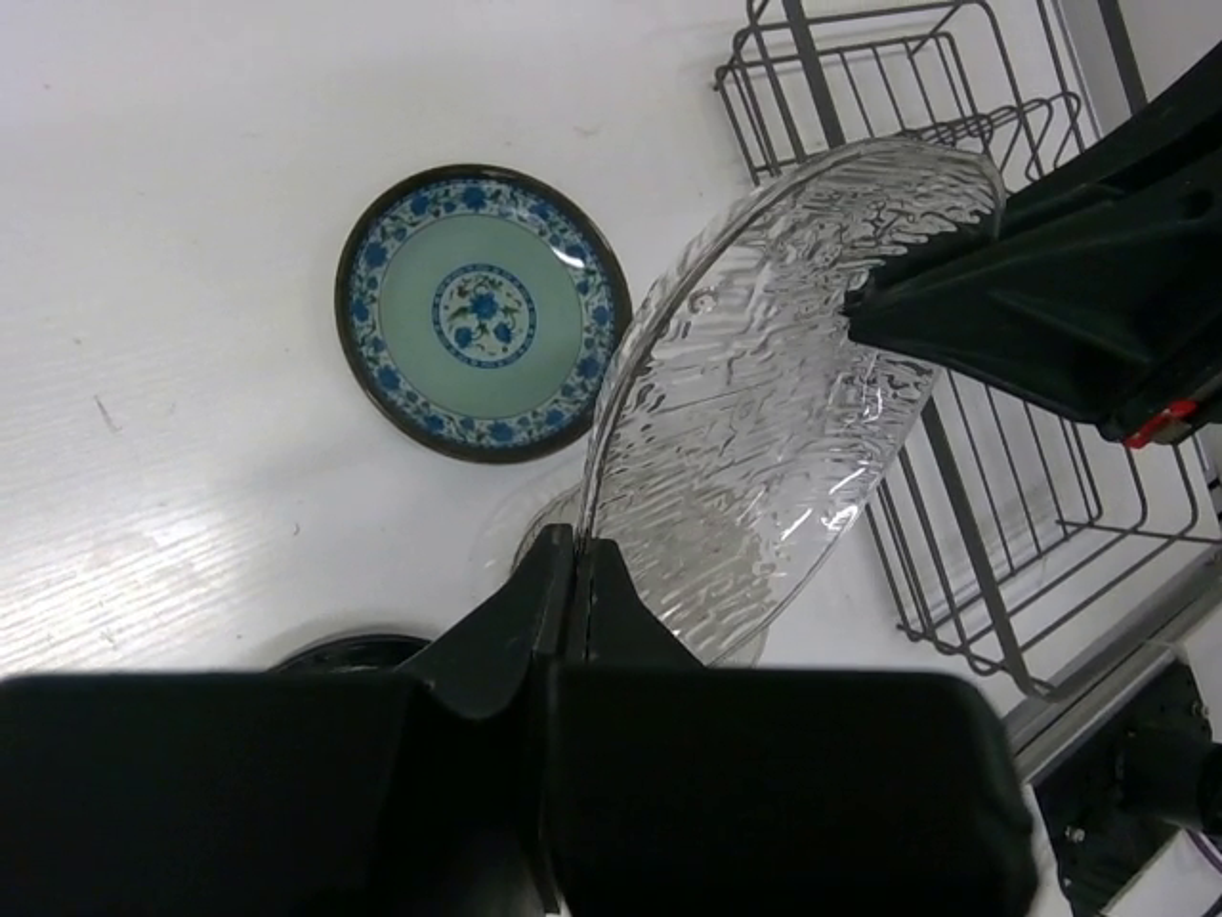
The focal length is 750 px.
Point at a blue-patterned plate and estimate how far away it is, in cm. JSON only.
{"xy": [482, 291], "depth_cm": 38.1}
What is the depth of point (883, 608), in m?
0.478
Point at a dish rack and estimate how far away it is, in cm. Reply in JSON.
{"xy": [1058, 516], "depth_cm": 55.3}
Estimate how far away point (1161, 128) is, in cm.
18.3
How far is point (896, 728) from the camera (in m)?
0.032
